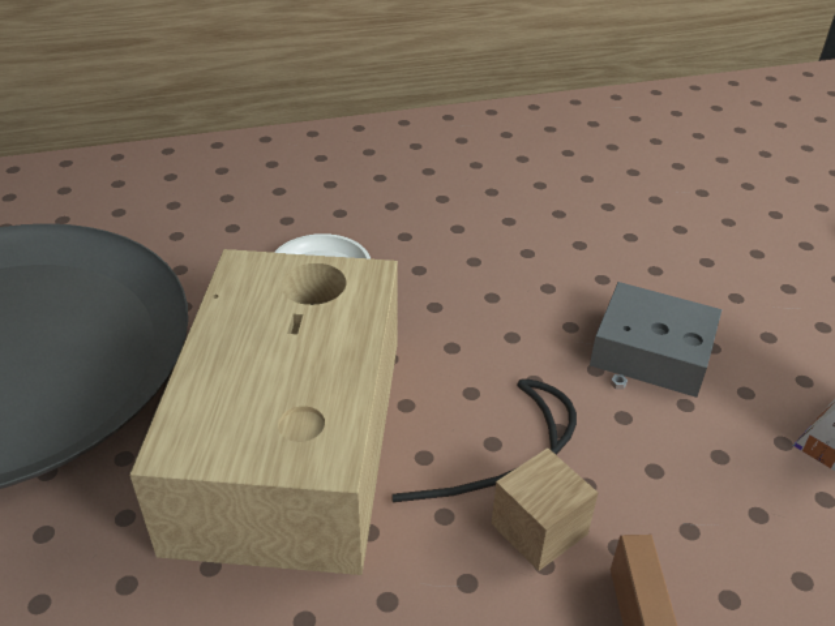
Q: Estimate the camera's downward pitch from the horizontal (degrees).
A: Roughly 42°.
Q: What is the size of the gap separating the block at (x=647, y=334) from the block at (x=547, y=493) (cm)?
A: Roughly 11.9 cm.
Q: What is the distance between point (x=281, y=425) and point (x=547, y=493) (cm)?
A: Roughly 15.4 cm.
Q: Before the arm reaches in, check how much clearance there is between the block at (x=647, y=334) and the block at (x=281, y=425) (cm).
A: Roughly 13.9 cm.
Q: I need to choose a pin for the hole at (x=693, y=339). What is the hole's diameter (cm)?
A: Roughly 1.4 cm.
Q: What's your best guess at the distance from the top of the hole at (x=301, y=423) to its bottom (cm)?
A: Roughly 0.4 cm.
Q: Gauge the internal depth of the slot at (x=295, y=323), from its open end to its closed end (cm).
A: Roughly 0.9 cm.
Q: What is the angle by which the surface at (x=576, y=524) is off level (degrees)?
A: Roughly 90°.
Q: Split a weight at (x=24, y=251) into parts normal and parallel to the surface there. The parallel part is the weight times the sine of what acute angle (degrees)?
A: Roughly 29°.
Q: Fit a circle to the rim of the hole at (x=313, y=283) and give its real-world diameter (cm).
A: Roughly 4.3 cm.
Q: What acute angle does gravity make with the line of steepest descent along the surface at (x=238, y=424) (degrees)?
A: Roughly 90°.
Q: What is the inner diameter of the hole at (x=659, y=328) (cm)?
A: Roughly 1.3 cm.
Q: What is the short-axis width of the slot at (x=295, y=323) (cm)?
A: Roughly 0.7 cm.
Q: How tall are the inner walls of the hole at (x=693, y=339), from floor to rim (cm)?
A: Roughly 0.4 cm.
